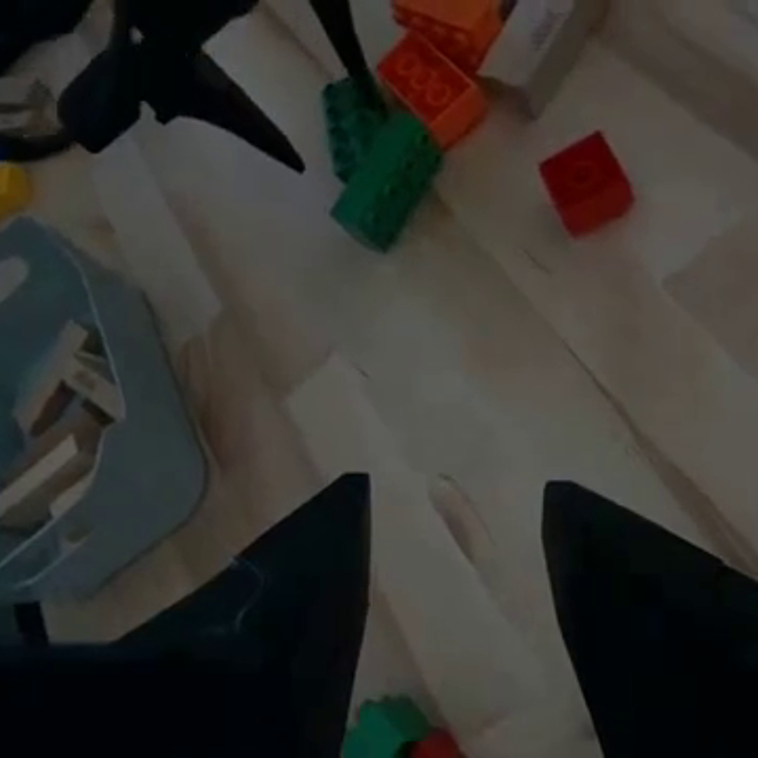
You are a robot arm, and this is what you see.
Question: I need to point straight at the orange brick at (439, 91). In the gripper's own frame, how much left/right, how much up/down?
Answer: Go 0.9 centimeters right and 7.3 centimeters up.

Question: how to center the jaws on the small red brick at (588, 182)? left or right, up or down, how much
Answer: Move 7.2 centimeters right and 3.3 centimeters up.

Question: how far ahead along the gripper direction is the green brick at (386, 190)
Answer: About 26.3 centimeters.

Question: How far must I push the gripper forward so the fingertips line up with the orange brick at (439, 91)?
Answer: 29.4 centimeters.

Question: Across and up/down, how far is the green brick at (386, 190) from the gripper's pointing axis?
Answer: Move 1.8 centimeters left and 2.5 centimeters up.

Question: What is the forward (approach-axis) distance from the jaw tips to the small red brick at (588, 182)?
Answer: That'd be 21.8 centimeters.

